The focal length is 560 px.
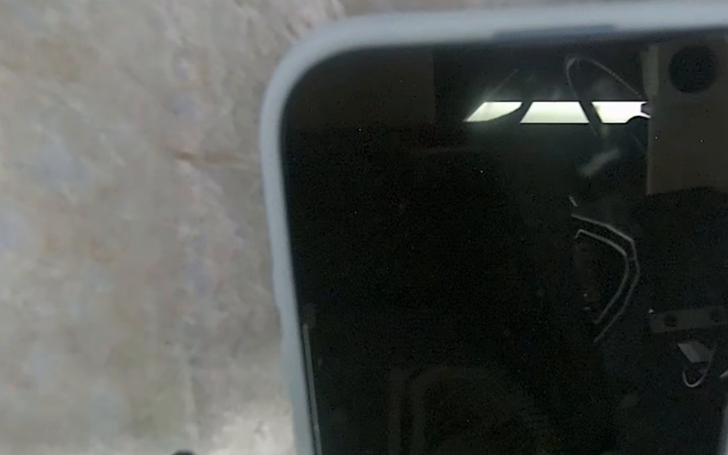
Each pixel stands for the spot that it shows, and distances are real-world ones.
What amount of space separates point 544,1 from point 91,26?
63mm

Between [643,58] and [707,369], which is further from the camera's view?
[707,369]

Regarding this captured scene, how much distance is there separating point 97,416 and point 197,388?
1.8cm

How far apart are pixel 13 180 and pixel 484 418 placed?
0.082 metres

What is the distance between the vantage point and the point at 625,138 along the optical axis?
8.0 centimetres

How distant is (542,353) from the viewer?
0.095 m

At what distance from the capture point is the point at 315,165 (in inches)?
3.22

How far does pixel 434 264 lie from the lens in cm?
8.8

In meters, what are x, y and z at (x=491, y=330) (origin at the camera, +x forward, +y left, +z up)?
(0.093, -0.021, -0.015)

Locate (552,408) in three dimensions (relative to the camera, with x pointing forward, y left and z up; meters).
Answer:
(0.099, -0.033, -0.029)

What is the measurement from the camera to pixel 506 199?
0.275ft

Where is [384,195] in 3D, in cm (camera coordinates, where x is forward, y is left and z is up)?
(8.3, -0.3, 0.5)

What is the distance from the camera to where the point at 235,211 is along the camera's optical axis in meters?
0.089

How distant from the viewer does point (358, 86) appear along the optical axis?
7.7 cm

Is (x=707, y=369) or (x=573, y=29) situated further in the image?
(x=707, y=369)

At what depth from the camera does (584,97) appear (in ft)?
0.255

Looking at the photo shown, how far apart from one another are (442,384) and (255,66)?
0.057 meters

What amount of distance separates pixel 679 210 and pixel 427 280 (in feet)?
0.134

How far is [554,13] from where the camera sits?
2.95 inches

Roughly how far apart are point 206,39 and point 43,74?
23mm
